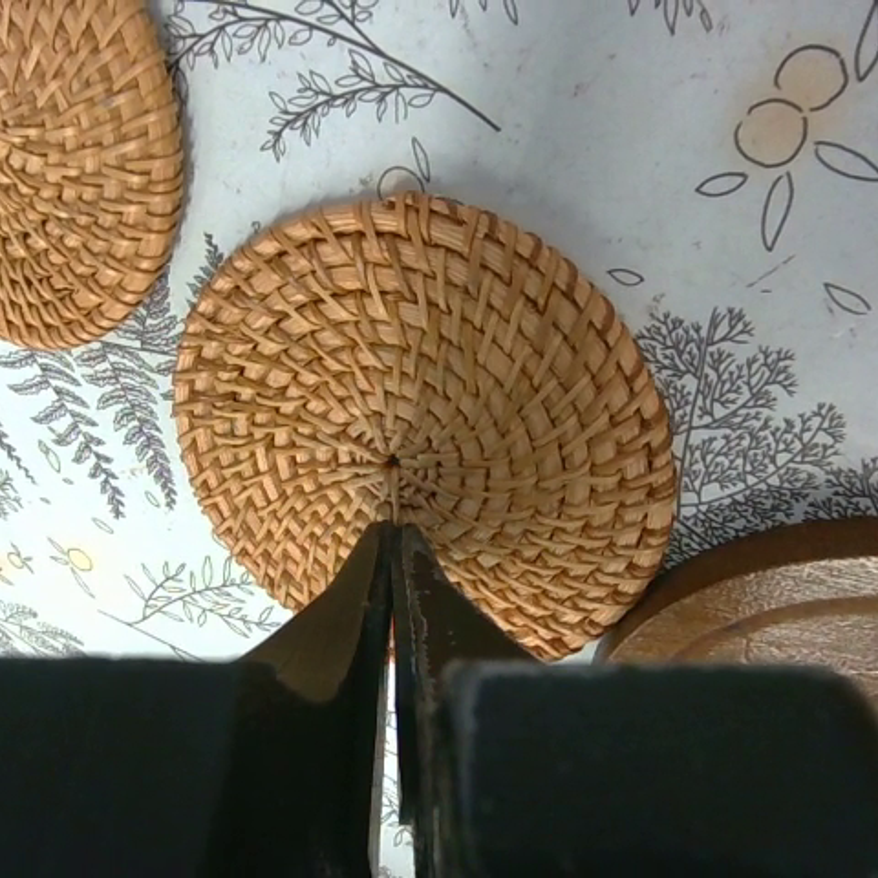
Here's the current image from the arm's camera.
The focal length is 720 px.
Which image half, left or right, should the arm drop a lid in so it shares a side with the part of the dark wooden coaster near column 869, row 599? right
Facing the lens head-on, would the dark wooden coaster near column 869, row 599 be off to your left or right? left
